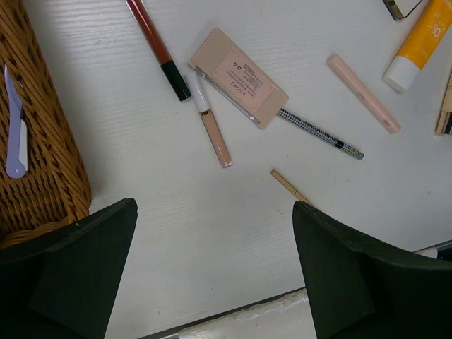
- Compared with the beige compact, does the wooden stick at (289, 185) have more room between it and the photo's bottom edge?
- No
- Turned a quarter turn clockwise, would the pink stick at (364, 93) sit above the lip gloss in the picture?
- No
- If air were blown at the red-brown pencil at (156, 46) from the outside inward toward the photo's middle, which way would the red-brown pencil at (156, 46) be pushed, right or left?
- Right
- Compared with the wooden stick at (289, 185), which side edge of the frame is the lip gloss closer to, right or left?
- Left
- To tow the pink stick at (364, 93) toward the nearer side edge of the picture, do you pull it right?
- Yes
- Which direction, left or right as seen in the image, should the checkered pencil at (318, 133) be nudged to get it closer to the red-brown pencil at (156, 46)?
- Left
